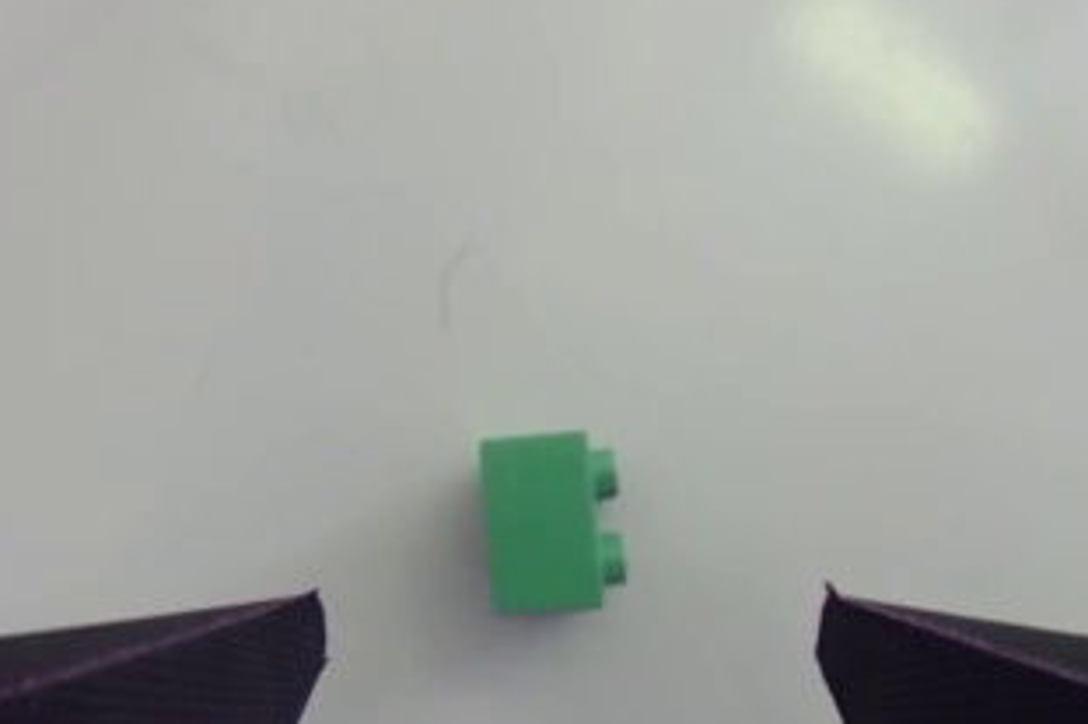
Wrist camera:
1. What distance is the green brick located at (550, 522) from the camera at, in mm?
137 mm
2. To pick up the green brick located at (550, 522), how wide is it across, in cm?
2.0 cm
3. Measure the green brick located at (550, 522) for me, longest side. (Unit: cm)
3.1 cm
